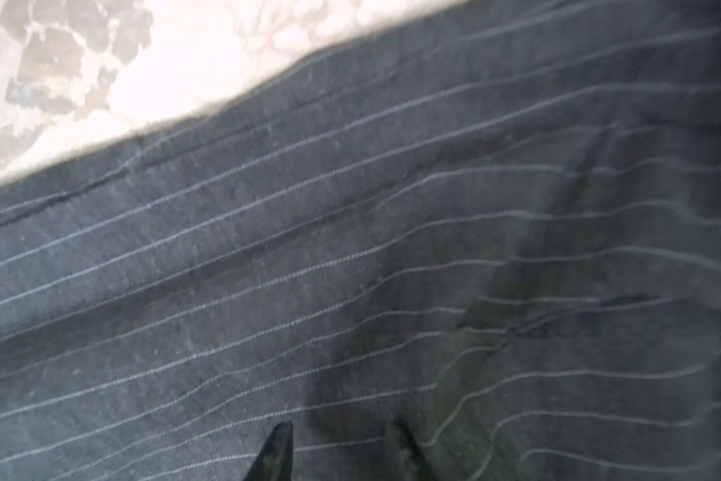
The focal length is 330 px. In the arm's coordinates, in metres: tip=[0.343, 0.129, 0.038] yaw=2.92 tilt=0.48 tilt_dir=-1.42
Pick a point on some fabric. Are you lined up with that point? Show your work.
Fabric: at (482, 234)
Where the gripper would land: (338, 439)
Offset right in the picture ≈ 0.040 m
Offset up in the picture ≈ 0.057 m
Picture right, in the arm's axes = (cos(yaw), sin(yaw)) = (cos(2.92), sin(2.92)) = (-0.976, 0.220)
Picture up, in the arm's axes = (-sin(yaw), cos(yaw)) = (-0.220, -0.976)
Move = offset right * picture right + offset up * picture up = 0.040 * (-0.976, 0.220) + 0.057 * (-0.220, -0.976) = (-0.052, -0.047) m
Target = tip + move = (0.343, 0.129) + (-0.052, -0.047) = (0.291, 0.082) m
Length of the move = sqrt((-0.052)^2 + (-0.047)^2) = 0.070 m
Lined up (within 0.02 m)? 0.070 >= 0.02, so no
